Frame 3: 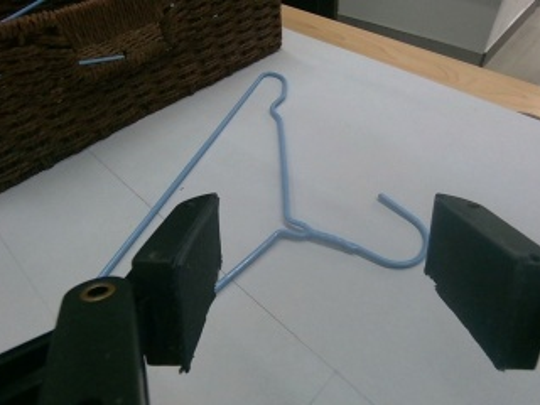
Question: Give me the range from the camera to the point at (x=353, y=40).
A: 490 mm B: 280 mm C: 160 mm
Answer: A

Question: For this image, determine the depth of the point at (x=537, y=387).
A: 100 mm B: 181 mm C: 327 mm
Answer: B

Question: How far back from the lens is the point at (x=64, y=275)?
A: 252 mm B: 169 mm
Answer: A

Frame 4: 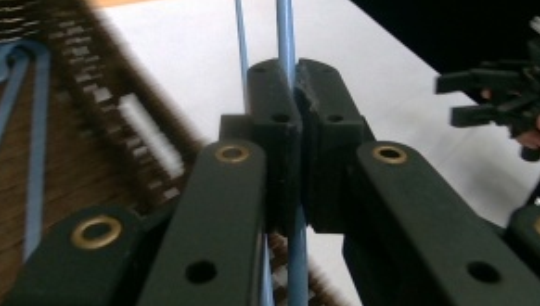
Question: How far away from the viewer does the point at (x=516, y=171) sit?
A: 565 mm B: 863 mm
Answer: A

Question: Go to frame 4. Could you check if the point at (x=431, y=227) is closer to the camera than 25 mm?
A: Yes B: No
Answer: B

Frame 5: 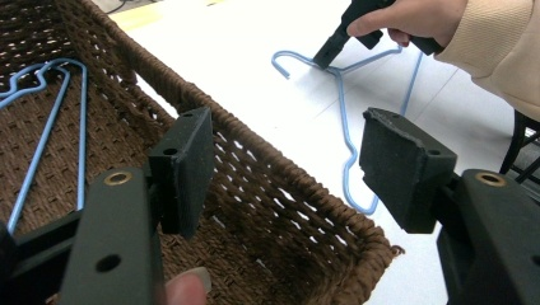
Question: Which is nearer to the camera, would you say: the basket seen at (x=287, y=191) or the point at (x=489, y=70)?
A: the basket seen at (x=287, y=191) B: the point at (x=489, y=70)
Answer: A

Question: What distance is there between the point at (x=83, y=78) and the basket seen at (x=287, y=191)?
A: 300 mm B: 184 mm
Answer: A

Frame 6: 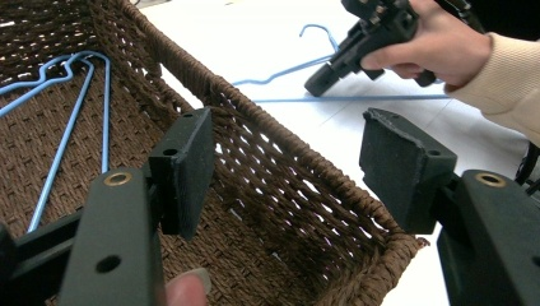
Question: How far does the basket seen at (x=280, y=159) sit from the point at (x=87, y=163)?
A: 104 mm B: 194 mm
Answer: B

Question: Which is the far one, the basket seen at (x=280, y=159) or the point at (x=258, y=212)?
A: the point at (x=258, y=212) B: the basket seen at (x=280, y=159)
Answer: A

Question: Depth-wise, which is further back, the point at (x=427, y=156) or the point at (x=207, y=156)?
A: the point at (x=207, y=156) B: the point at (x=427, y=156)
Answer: A

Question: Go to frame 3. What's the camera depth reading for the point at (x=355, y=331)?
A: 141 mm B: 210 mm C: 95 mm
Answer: B

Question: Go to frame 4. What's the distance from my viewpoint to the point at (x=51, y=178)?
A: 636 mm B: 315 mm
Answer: B

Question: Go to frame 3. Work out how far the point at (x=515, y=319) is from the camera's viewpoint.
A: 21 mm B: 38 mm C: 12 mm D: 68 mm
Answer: D

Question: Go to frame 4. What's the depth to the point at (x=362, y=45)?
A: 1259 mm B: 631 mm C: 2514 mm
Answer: B

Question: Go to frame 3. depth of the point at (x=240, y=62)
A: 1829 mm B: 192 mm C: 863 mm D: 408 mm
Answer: D

